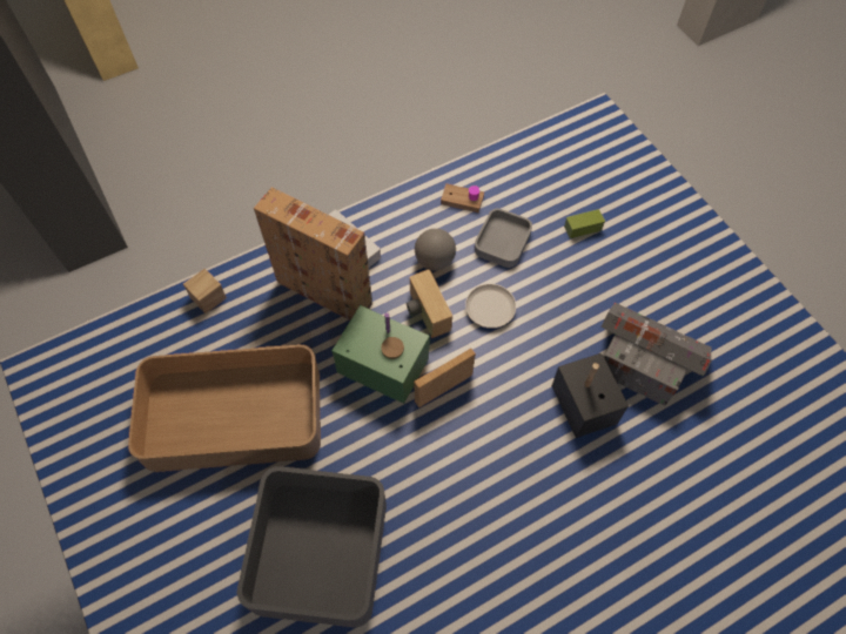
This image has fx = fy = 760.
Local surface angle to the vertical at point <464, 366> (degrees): 1
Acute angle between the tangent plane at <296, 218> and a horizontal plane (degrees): 0
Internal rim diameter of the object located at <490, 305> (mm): 76
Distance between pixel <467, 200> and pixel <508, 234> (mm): 92
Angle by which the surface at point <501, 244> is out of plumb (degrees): 90
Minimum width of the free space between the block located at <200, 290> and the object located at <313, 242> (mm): 81
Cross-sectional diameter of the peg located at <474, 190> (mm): 18
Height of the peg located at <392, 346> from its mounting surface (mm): 6
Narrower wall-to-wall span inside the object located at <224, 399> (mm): 146
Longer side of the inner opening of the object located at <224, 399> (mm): 245
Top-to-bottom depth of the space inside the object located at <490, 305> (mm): 9
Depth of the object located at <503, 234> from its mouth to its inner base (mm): 17
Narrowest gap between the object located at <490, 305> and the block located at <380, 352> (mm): 90
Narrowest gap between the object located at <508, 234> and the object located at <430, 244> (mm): 35
